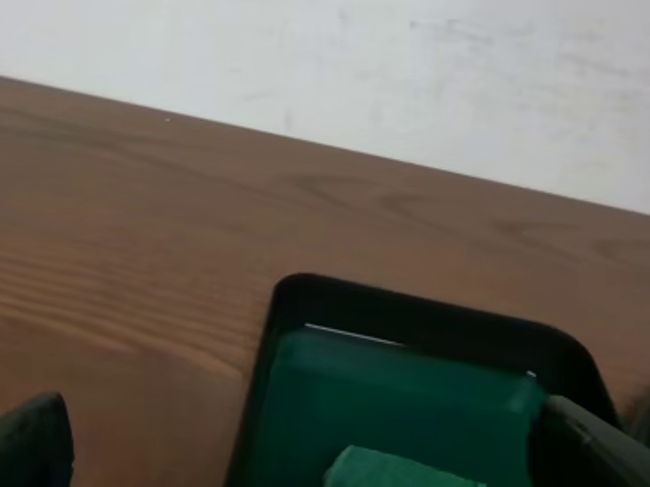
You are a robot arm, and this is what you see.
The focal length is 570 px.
pixel (179, 307) camera depth: 35.6 cm.
farther object (pixel (372, 368) | pixel (622, 244)): Pixel (622, 244).
pixel (74, 132) camera depth: 52.3 cm.
3D distance between pixel (179, 307) and pixel (508, 118): 38.4 cm.
